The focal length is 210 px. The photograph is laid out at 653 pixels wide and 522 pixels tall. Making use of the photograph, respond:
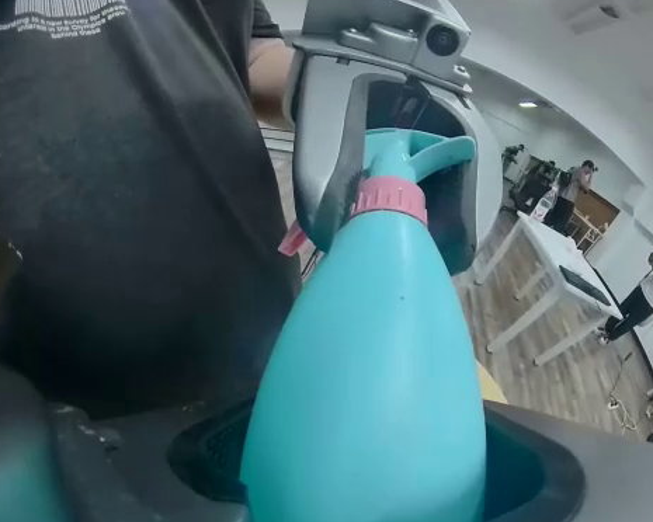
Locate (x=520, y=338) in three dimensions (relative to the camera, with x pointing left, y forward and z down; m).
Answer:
(-1.625, 1.253, 0.639)

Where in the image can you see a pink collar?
[389, 198]

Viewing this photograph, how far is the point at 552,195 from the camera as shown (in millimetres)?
964

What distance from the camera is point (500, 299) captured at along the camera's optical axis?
61.87 inches

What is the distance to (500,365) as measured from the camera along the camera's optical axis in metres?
1.096

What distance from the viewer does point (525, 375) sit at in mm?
1011

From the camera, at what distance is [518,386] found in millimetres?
958

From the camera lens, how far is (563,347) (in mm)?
860

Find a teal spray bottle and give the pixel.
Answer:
(365,418)

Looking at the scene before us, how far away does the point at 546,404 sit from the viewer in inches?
31.75

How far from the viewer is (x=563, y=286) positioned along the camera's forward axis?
0.649 metres
